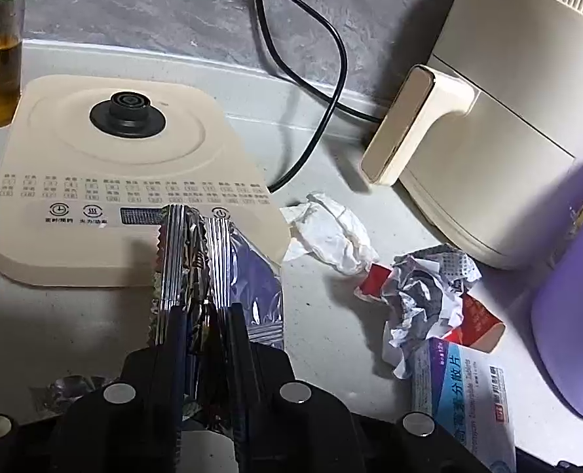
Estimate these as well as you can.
The point at <183, 99> lies at roughly thirty-two centimetres from the camera.
The depth at the point at <234, 243> is fourteen centimetres.
The camera sees the point at <544, 294> at a depth of thirty-one centimetres.
The distance from the camera to the point at <187, 248> is thirteen centimetres.
The camera is separated from the point at <23, 360> by fourteen centimetres.
